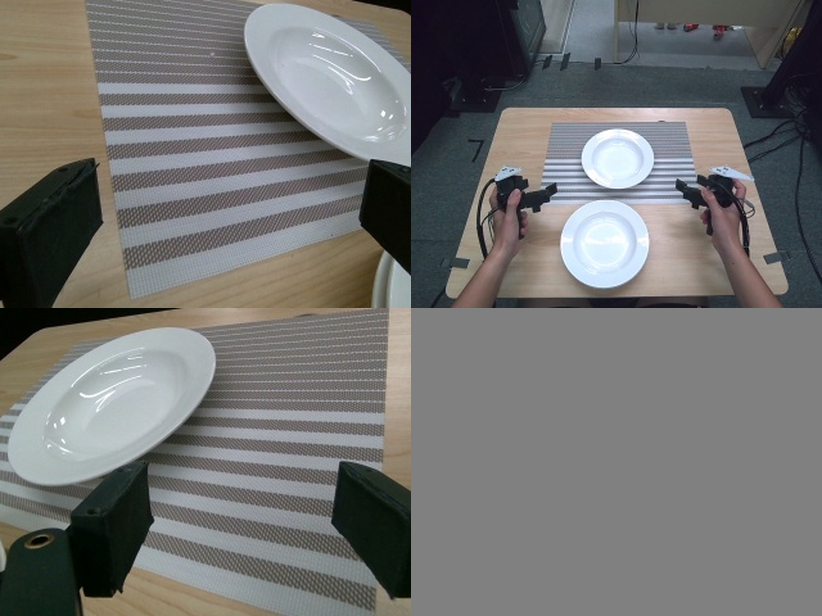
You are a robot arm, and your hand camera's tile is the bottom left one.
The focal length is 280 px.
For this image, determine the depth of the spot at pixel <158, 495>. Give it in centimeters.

about 22 cm

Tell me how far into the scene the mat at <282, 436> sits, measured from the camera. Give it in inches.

about 8 in

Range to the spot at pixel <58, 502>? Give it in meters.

about 0.25 m

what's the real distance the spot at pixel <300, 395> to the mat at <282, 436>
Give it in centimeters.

about 5 cm

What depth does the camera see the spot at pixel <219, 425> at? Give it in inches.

about 10 in

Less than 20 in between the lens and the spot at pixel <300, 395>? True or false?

true

